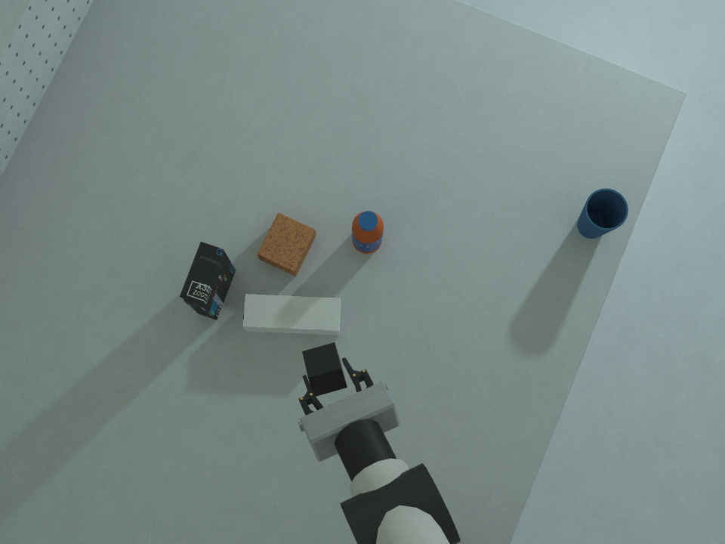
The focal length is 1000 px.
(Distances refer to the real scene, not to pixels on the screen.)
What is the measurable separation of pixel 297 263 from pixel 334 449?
38.1 cm

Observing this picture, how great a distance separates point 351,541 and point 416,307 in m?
0.396

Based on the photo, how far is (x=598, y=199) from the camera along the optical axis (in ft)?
5.398

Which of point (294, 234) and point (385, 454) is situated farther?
point (294, 234)

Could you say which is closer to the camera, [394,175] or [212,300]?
[212,300]

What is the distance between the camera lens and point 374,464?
50.71 inches

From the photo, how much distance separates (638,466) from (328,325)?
3.971 ft

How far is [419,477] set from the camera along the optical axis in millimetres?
1251

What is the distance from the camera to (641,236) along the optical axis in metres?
2.597

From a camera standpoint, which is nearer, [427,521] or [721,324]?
[427,521]

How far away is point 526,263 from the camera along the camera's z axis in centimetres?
169.3

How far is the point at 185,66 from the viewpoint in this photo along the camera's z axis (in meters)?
1.755

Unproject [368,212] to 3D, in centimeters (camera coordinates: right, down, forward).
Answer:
(1.0, -9.3, 157.0)

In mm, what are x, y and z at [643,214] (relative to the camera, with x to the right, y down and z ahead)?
(733, -151, 2609)

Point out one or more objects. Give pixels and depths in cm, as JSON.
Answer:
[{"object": "cube", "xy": [324, 369], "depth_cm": 142.1}, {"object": "bottle", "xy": [367, 232], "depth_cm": 158.4}]

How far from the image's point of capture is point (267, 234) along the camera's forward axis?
5.425 feet

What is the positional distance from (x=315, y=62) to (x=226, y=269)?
42.1cm

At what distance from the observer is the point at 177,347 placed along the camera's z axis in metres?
1.660
